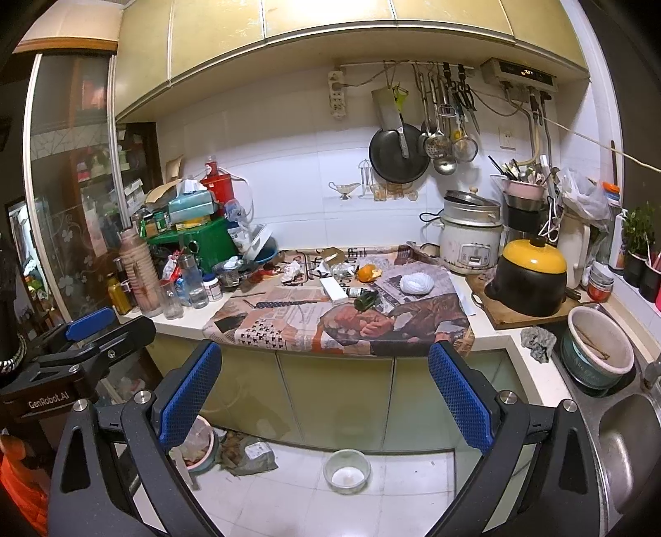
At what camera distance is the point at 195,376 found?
8.7 centimetres

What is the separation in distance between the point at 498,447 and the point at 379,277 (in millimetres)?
840

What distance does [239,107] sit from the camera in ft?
2.904

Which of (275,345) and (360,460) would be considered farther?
(360,460)

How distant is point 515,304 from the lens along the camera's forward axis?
54.5cm

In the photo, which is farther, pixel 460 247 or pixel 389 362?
pixel 460 247

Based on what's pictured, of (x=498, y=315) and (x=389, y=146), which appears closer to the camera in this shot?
(x=498, y=315)

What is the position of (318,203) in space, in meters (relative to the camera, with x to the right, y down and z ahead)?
(-0.023, -0.288, 1.031)

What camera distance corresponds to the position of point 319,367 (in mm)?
672

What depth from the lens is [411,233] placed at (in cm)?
100.6

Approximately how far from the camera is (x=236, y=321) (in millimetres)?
717

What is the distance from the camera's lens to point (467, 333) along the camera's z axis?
546 mm

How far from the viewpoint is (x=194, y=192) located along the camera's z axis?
2.957 ft

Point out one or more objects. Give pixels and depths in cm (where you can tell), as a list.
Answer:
- liner (417, 283): 72.0 cm
- white bowl (346, 475): 83.2 cm
- sink (624, 438)
- peel (369, 273): 84.6 cm
- bottle (366, 300): 71.6 cm

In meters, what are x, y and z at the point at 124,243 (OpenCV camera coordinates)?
(-0.681, -0.102, 0.673)

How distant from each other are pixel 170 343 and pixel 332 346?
61.3 centimetres

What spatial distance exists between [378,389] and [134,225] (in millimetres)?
1191

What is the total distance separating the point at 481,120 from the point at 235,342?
3.863 ft
